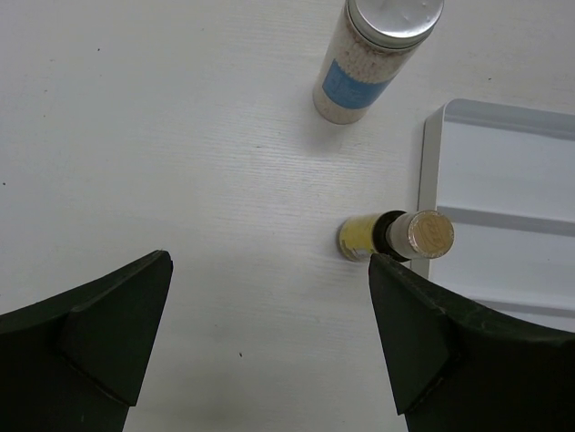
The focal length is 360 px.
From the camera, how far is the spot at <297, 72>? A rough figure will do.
36 centimeters
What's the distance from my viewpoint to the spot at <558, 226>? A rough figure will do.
36 centimeters
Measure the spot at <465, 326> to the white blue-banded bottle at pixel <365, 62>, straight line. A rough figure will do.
21 centimeters
